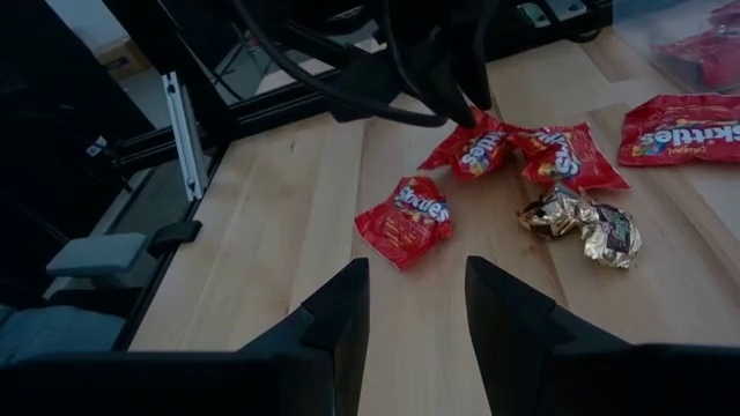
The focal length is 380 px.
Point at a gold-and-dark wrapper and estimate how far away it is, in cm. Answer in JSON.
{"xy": [609, 235], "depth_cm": 20.7}
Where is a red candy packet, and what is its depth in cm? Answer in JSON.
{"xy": [401, 227], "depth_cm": 27.8}
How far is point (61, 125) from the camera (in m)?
2.164
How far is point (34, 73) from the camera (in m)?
2.078
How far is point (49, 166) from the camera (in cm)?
205.5
